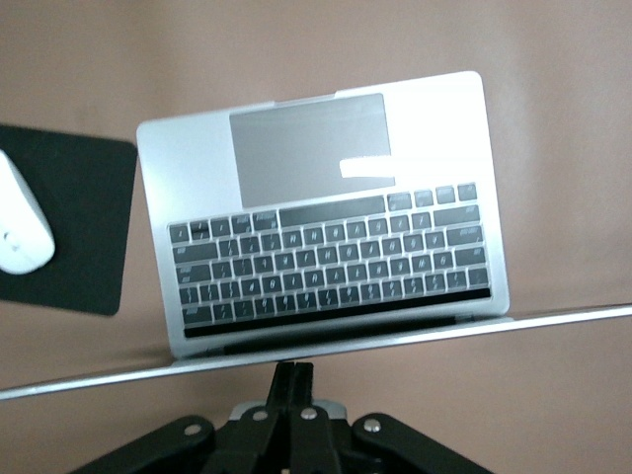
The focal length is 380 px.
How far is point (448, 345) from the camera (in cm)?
34.0
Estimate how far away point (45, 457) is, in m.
0.357
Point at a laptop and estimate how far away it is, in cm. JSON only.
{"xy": [317, 219], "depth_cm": 33.4}
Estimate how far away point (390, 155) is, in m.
0.331
